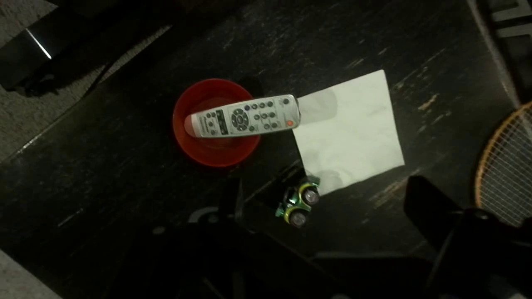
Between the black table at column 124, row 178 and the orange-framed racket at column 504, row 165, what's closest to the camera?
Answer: the black table
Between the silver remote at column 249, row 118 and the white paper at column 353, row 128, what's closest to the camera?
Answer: the silver remote
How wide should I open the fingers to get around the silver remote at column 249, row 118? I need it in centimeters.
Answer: 4.6 centimeters
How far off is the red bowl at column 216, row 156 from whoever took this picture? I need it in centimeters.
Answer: 44.5 centimeters
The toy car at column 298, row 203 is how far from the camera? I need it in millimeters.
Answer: 454 millimeters
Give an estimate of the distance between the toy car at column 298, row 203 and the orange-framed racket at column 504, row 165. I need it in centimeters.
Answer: 40.6 centimeters
